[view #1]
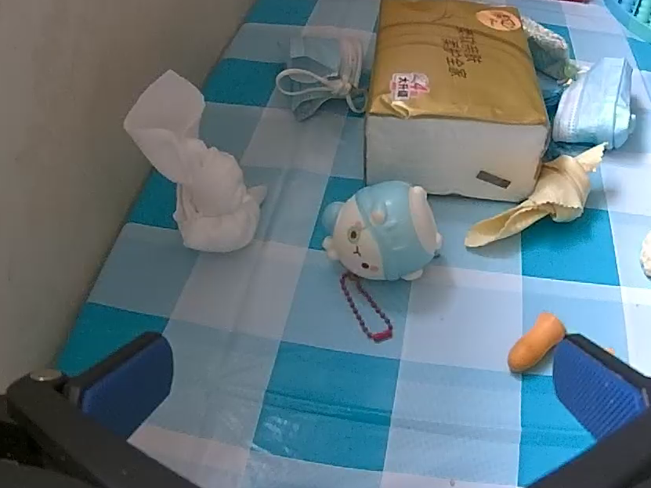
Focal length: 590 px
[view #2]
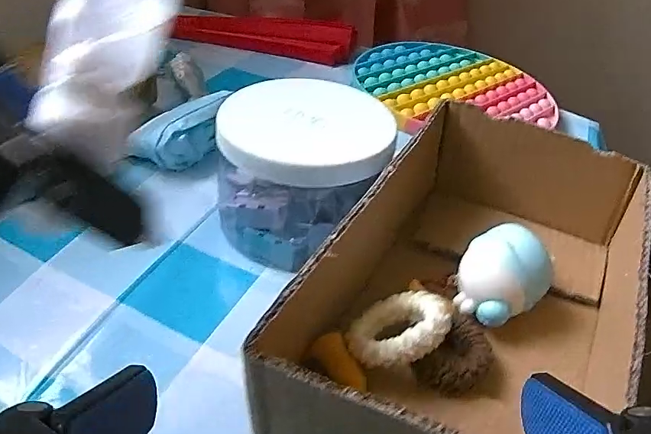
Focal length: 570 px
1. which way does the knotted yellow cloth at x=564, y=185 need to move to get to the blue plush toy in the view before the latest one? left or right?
Left
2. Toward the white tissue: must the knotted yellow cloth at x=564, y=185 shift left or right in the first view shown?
Left
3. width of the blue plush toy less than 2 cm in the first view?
Nope
